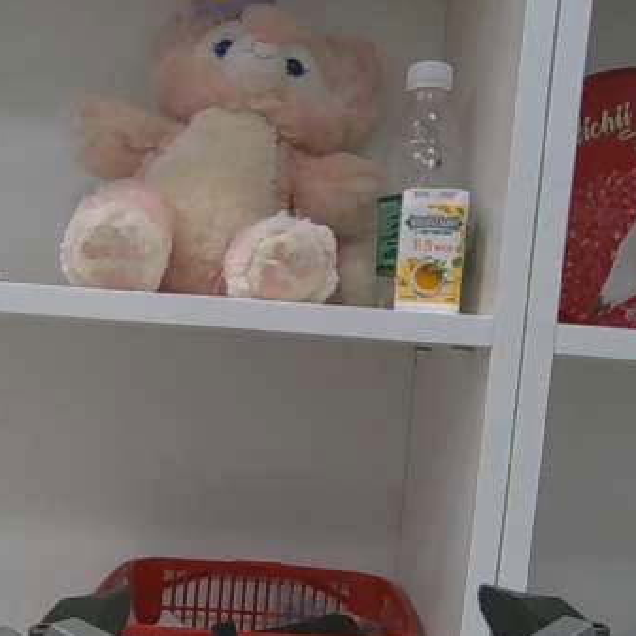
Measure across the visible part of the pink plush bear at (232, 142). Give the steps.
Physical size ≈ 20.9 cm
Opposite edges: (80, 132), (346, 151)
Apparent size = √((346 - 80)² + (151 - 132)²) = 267 px
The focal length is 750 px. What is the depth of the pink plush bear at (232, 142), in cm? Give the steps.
Depth = focal length · physical size / apparent size = 750 · 20.9 / 267 = 58.7 cm
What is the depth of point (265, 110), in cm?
56.3
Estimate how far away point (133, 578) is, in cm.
66.7
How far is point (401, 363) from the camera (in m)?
0.68
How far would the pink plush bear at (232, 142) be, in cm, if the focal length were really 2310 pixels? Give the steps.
Depth = focal length · physical size / apparent size = 2310 · 20.9 / 267 = 180.8 cm
